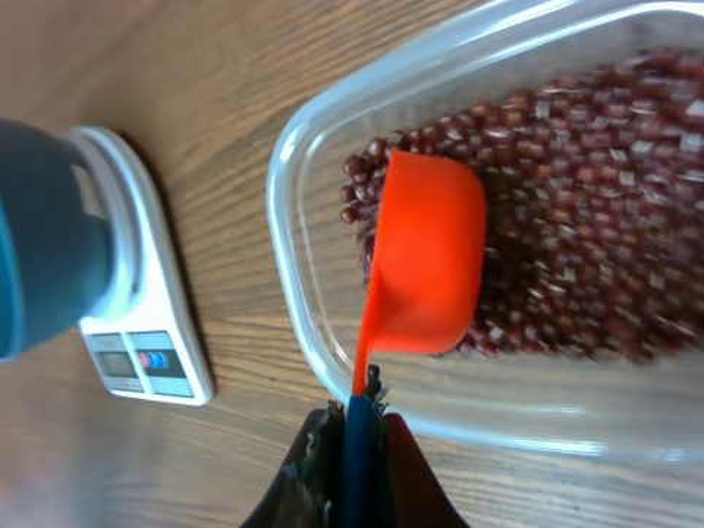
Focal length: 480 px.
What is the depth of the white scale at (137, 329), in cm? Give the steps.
Actual size ~ 21.8 cm
Edge pixels: (81, 126), (159, 401)
Size in the image = sqrt((159 - 81)**2 + (401 - 126)**2) = 286 px
Depth = focal length * actual size / size in the image = 480 * 21.8 / 286 = 36.6 cm
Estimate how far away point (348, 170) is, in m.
0.185
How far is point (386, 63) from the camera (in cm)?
13.7
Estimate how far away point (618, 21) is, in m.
0.110
